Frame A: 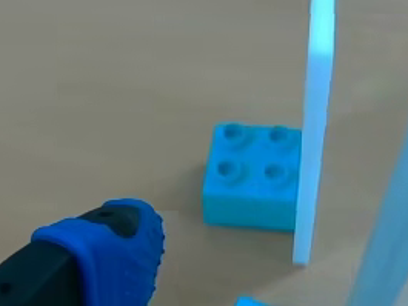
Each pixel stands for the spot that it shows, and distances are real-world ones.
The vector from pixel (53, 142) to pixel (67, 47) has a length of 5.3 cm.
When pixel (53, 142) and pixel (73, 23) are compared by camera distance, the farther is pixel (73, 23).
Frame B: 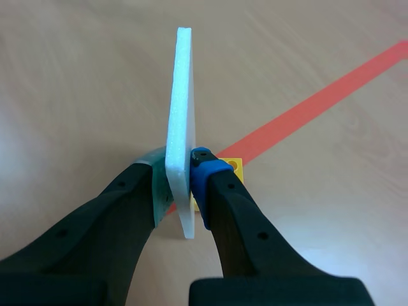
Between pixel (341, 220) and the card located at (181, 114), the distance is 16.8 cm.
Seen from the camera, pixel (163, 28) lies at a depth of 27.7 cm.
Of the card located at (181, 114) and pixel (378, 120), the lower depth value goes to the card located at (181, 114).
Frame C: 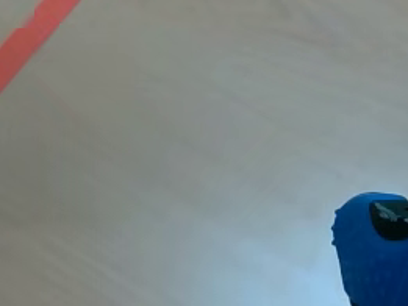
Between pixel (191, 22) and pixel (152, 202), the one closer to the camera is pixel (152, 202).
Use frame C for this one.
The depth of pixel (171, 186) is 33.8 cm.
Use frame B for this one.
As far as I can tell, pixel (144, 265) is 16.5 cm from the camera.
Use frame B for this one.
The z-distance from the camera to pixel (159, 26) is 27.7 cm.
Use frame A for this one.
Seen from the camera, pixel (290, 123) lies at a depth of 23.6 cm.
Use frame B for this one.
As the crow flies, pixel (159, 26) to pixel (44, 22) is 12.0 cm.
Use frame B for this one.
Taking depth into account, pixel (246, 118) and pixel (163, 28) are 14.3 cm apart.
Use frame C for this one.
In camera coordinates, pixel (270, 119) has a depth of 36.7 cm.
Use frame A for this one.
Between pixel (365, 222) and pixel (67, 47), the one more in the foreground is pixel (365, 222).
